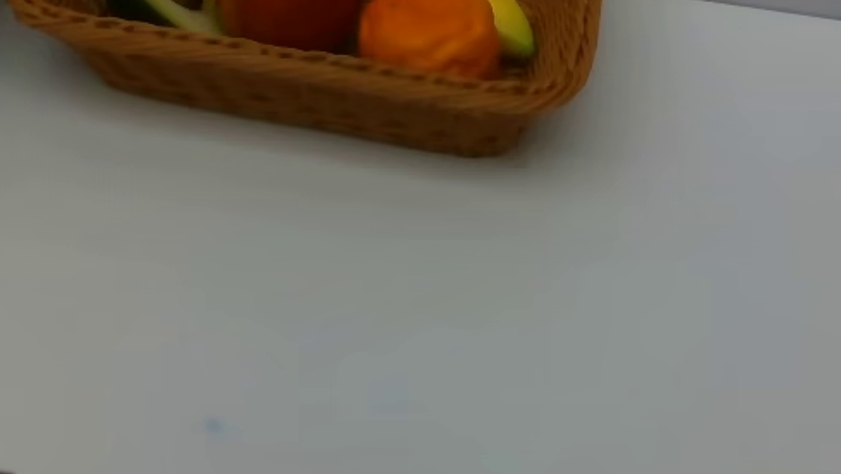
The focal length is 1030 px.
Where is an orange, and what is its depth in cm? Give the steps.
Position in the image: (426, 23)
Edge pixels: (364, 11), (497, 35)
Apparent size = √((497 − 364)² + (35 − 11)²) = 135 px
Actual size ≈ 7.0 cm
Depth = focal length × actual size / apparent size = 1030 × 7.0 / 135 = 53.4 cm
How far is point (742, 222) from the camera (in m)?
0.54
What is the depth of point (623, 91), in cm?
60.9
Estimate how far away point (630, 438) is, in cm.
44.5
